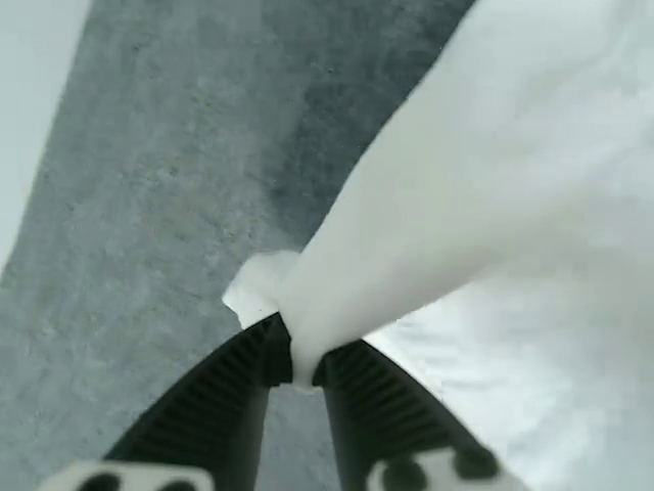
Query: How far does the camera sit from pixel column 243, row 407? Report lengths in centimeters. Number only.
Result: 9.8
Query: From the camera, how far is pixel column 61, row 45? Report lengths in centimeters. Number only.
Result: 30.0
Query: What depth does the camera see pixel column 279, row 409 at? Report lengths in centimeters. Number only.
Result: 28.2
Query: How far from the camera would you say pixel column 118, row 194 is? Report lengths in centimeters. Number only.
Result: 30.8
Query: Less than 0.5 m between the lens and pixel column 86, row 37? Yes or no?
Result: Yes.
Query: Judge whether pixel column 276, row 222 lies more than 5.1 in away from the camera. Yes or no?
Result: Yes.
